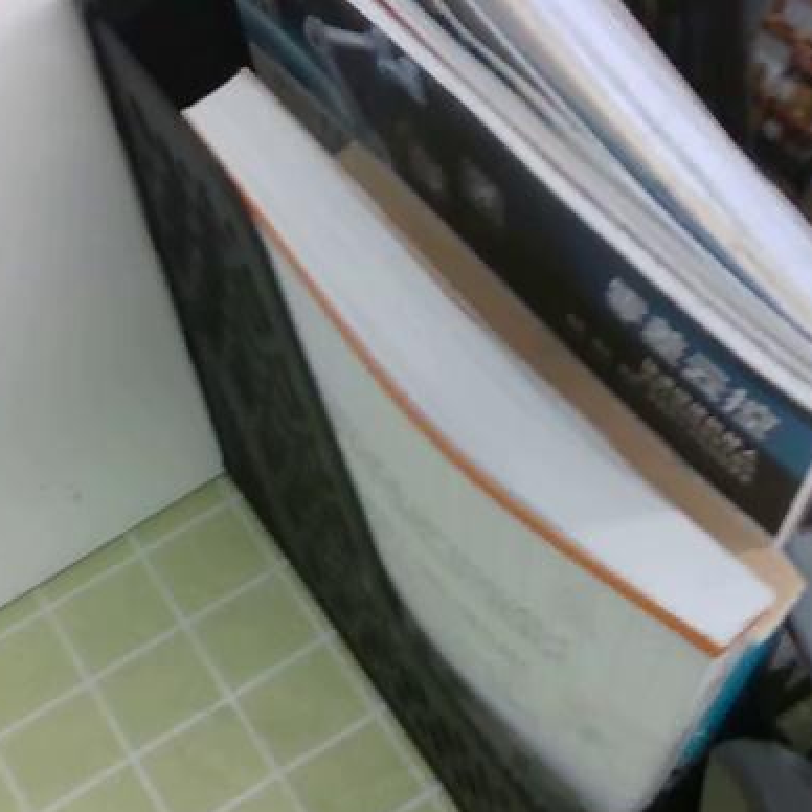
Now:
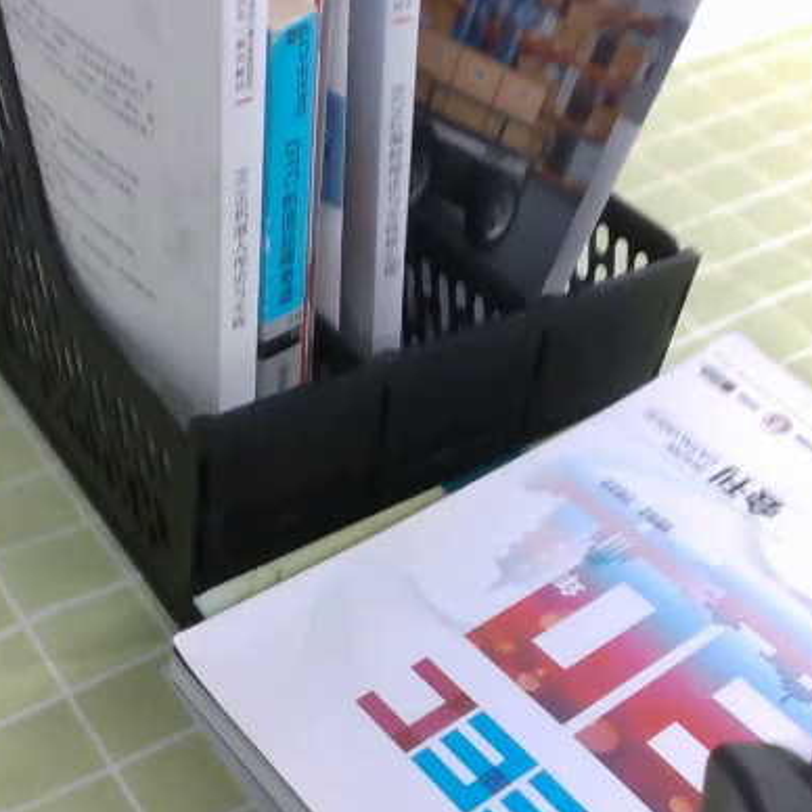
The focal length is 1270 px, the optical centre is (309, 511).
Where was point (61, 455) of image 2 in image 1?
[389, 700]
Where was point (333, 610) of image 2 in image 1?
out of view
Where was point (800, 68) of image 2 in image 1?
out of view
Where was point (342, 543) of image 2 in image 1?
out of view
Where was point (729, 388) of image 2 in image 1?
out of view
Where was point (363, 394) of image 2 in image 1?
hidden
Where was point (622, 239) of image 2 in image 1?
out of view
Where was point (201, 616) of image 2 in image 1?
out of view
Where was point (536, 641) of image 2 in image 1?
out of view
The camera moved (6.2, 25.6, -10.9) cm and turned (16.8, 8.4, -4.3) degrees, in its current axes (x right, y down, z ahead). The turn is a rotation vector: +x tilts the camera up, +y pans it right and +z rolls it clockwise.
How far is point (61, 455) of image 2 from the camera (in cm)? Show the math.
In image 1: (389, 700)
Lens distortion: small
Without the rotation = (389, 700) rotated by (-16.8, -8.4, 4.3) degrees = (169, 1111)
Parallax in y = 1111 - 455 = 656 px
Pixels from centre = 1111 - 511 = 600 px
Depth = (focal length * move down - pixels from centre * move ahead) / parallax = (1270 * 25.6 - 600 * (-10.9)) / 656 = (32512 - (-6540)) / 656 = 39052 / 656 = 59.5 cm
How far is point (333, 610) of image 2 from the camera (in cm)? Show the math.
In image 1: out of view, so can't triangulate
Depth by eye ≈ 44.6 cm
